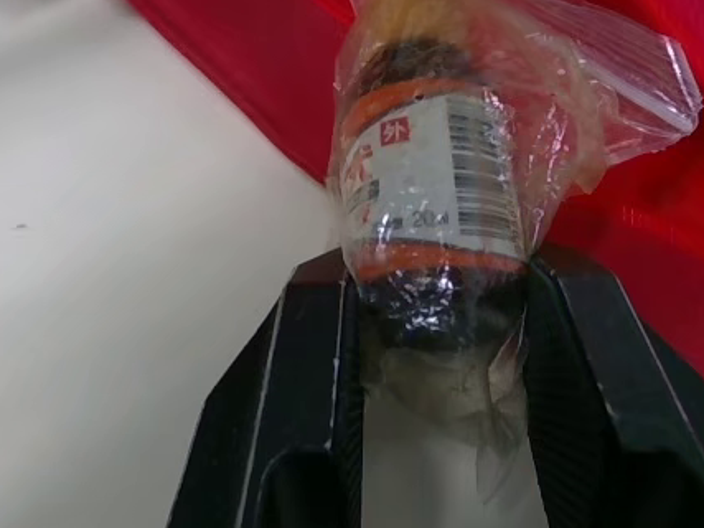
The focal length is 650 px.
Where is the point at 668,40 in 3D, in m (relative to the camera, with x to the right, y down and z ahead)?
(0.051, -0.036, 0.099)

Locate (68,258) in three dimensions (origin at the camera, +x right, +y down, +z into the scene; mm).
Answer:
(-49, -1, 112)

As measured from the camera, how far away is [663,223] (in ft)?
0.356

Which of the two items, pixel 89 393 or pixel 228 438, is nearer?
pixel 228 438

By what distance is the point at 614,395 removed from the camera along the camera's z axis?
61mm

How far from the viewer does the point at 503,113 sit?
8.5 centimetres

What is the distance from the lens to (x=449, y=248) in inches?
3.02

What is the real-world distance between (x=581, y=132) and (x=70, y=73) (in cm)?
10.1

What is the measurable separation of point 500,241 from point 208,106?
7.5 centimetres

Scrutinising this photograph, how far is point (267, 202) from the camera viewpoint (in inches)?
4.70

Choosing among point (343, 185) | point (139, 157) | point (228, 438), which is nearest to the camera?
point (228, 438)

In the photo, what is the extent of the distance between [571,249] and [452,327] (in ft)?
0.075

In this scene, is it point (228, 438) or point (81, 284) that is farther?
point (81, 284)

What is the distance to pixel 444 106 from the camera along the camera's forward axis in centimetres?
8.3

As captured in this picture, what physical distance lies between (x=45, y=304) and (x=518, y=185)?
7.9 centimetres

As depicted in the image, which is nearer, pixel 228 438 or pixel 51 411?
pixel 228 438

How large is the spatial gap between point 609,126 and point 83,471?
93 millimetres

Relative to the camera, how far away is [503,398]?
84mm

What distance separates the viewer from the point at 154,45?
134mm

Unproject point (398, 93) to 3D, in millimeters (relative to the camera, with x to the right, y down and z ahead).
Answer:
(6, -23, 86)

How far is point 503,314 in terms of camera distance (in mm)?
79

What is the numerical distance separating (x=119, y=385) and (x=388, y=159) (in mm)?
56

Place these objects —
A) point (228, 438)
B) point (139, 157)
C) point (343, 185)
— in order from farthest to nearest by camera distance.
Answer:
1. point (139, 157)
2. point (343, 185)
3. point (228, 438)
